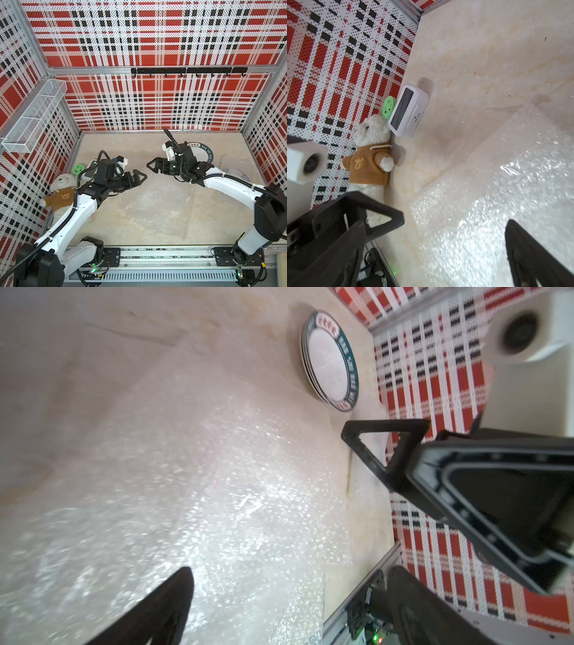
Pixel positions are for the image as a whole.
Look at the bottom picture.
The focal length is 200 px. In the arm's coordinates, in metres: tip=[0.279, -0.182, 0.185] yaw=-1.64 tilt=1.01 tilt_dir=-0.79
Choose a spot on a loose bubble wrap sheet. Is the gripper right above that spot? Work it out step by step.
Loose bubble wrap sheet: pixel (201, 479)
Where the gripper would land: (170, 542)
Gap right in the image ≈ 0.024 m
Gap up in the image ≈ 0.065 m
Image right, in the arm's axes = (cos(yaw), sin(yaw)) = (cos(-1.64), sin(-1.64)) = (-0.069, -0.998)
Image up, in the arm's axes = (-sin(yaw), cos(yaw)) = (0.998, -0.069)
Move = gap right × image right + gap up × image up = 0.024 × (-0.069, -0.998) + 0.065 × (0.998, -0.069) = (0.063, -0.028) m
New position = tip + move = (0.279, -0.182) + (0.063, -0.028) = (0.342, -0.210) m
Distance to move = √(0.063² + (-0.028)²) = 0.069 m
Lined up (within 0.02 m)? 0.069 ≥ 0.02, so no
